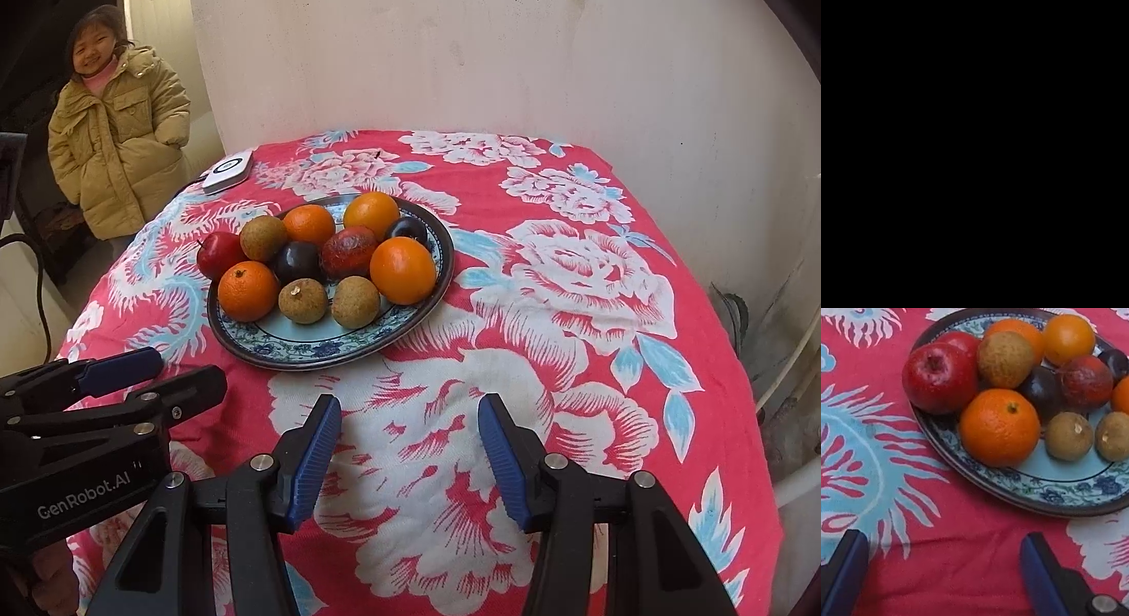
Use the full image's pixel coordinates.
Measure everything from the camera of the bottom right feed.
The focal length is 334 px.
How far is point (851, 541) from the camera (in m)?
0.108
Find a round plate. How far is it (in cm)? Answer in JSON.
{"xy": [1070, 486], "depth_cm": 14.5}
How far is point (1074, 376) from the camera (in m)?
0.155
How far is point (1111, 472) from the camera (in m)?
0.152
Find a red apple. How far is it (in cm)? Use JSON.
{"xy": [940, 377], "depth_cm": 12.8}
